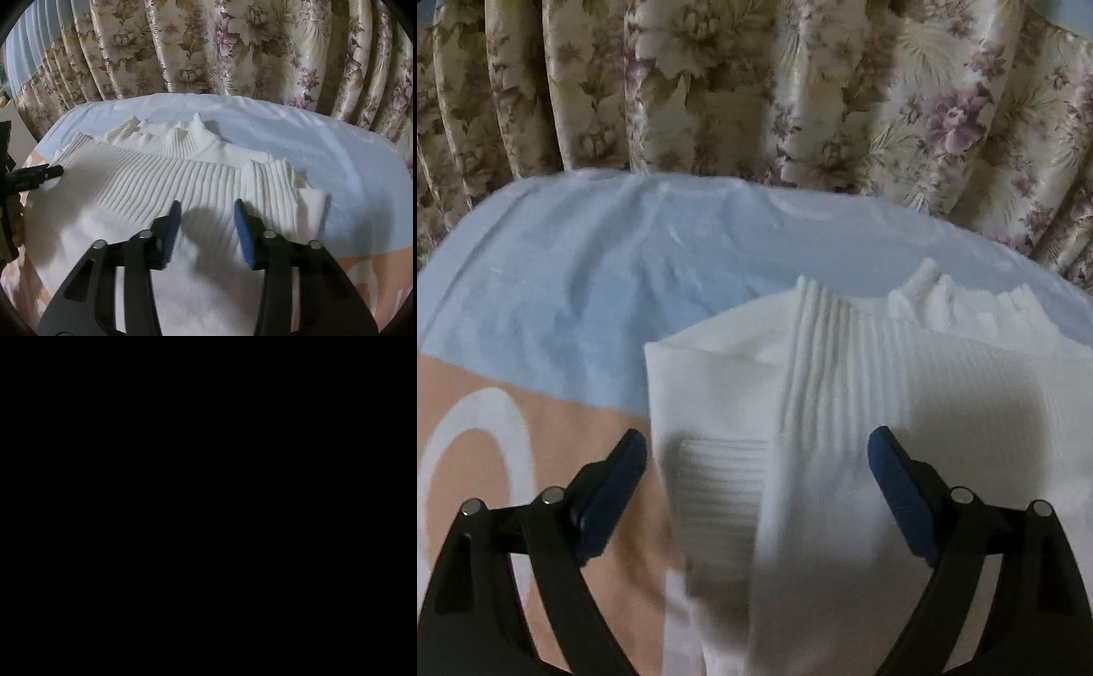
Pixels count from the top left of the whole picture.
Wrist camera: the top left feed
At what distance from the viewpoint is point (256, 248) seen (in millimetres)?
67

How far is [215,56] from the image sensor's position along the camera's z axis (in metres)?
0.41

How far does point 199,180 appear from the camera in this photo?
0.15m

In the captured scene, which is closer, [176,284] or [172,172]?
[176,284]

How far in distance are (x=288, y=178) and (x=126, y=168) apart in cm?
17.1

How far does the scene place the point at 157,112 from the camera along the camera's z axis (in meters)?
0.27

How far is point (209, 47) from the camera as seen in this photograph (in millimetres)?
412

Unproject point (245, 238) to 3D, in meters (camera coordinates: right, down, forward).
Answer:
(0.022, 0.041, 0.081)

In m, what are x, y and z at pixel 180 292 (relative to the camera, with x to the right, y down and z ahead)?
(-0.018, 0.090, 0.085)

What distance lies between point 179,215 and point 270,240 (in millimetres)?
67

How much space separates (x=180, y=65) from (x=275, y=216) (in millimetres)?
523

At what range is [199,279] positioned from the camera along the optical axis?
0.300ft

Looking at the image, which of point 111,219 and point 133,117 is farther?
point 133,117

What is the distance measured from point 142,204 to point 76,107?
0.53 metres

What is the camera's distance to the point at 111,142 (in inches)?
8.96

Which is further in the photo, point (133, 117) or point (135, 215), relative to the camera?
point (133, 117)

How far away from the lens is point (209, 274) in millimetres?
94

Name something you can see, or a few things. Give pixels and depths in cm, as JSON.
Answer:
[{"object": "floral curtain", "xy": [206, 46], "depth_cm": 41.4}]
